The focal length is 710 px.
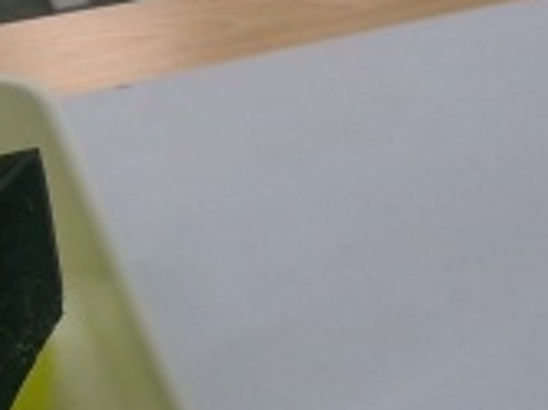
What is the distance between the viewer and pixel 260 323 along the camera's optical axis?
0.906 ft

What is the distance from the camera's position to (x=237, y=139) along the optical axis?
0.352 m

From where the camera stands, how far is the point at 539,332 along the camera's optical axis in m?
0.285

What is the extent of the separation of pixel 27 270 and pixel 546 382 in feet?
0.767

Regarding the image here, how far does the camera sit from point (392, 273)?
300mm

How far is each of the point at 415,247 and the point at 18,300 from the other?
24.2 cm

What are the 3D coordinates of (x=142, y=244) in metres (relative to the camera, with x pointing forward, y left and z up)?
(0.301, 0.054, -0.017)

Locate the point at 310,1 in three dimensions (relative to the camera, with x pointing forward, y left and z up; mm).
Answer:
(486, -25, 136)

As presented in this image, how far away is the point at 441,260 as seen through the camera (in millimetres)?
307

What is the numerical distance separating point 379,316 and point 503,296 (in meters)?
0.057

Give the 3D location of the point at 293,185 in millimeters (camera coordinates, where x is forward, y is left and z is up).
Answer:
(332, -10, 9)

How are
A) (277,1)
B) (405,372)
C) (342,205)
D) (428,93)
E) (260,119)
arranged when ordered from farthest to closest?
(277,1)
(428,93)
(260,119)
(342,205)
(405,372)

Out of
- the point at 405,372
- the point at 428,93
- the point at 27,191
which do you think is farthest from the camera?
the point at 428,93

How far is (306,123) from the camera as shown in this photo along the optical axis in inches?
14.32

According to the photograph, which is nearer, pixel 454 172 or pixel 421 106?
pixel 454 172

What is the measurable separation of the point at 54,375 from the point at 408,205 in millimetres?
171

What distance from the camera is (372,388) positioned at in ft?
0.854

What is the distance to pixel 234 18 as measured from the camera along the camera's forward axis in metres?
0.465

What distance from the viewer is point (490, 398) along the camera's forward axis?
26.2 centimetres

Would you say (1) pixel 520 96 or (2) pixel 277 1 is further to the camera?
(2) pixel 277 1

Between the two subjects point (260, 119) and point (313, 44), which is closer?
point (260, 119)

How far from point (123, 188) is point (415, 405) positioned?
15.8 cm

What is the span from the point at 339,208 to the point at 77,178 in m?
0.153
